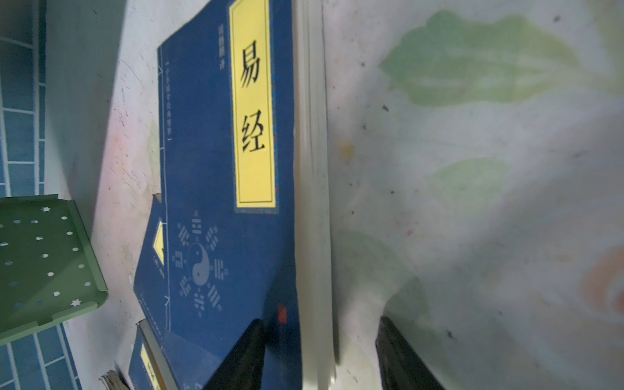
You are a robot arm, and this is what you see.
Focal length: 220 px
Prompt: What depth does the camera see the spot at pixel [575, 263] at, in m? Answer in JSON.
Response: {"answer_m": 0.063}

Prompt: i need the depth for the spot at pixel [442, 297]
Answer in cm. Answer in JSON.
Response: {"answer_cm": 8.2}

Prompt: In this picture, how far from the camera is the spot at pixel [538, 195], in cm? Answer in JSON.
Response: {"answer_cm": 6.6}

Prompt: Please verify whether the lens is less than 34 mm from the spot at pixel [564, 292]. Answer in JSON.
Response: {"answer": false}

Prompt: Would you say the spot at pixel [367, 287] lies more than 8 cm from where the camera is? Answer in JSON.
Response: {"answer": true}

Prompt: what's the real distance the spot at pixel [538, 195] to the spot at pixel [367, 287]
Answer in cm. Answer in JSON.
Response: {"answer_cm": 6.6}

